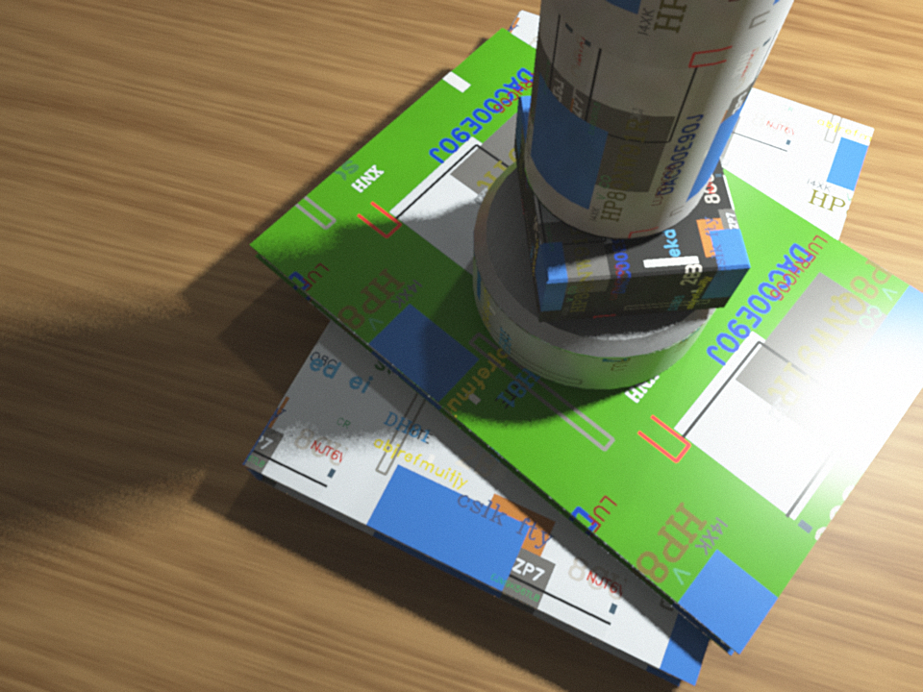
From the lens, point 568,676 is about 10.0 inches away.
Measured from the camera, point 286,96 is 14.1 inches away.
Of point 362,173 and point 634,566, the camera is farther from point 362,173.
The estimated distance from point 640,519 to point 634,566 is 0.6 inches.
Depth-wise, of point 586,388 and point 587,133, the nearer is point 587,133.
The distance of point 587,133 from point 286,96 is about 8.7 inches.
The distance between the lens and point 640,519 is 9.7 inches.
